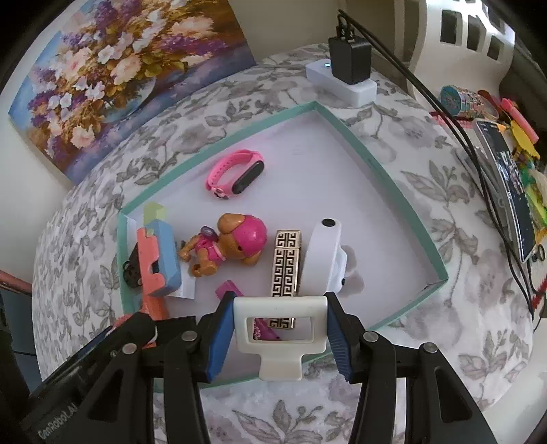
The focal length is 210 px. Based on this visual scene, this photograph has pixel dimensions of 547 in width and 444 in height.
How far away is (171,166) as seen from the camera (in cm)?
26.6

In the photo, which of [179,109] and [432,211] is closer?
[432,211]

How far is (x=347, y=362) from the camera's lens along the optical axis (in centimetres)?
6.9

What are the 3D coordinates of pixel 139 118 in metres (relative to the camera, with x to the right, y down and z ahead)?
(-0.313, -0.278, 0.342)

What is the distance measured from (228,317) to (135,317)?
2.43 inches

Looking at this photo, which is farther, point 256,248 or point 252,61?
point 252,61

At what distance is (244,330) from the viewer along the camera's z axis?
0.355ft

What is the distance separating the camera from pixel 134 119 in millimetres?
337

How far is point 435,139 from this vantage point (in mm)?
188

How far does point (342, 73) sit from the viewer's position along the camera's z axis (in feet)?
0.656

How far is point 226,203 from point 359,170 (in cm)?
14.3

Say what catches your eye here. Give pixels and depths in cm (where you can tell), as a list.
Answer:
- pink puppy toy [229, 246]: 16.2 cm
- flower painting [113, 72]
- white band [321, 256]
- gold patterned bar [285, 263]: 16.6 cm
- black charger [345, 72]: 19.4 cm
- pink watch [236, 176]

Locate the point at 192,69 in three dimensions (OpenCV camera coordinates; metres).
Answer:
(-0.173, -0.350, 0.295)

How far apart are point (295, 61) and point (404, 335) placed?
47.2 cm

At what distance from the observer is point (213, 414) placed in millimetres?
150

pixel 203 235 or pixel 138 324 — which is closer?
pixel 138 324

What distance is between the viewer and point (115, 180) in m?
0.309

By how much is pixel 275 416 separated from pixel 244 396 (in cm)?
3.4
